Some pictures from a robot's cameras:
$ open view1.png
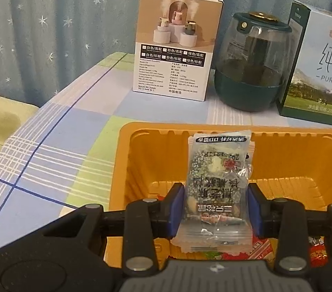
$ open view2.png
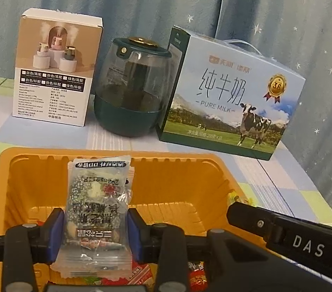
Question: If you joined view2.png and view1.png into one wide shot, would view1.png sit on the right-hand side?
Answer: No

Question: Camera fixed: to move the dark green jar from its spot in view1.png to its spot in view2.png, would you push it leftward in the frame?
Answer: Yes

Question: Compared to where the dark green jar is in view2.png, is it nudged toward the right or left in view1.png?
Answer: Right

